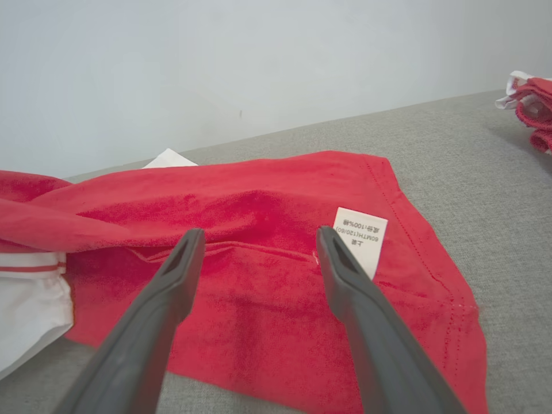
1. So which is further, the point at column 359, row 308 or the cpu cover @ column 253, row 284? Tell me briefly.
The camera can't see the cpu cover from here.
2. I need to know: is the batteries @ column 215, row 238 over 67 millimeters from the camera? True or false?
This photo doesn't show any batteries.
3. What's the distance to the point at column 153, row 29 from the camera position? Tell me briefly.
The depth is 516 millimeters.
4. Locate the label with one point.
column 360, row 239
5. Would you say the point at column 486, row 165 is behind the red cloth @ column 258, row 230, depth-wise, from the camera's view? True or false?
true
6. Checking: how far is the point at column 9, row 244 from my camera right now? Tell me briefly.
Approximately 170 millimeters.
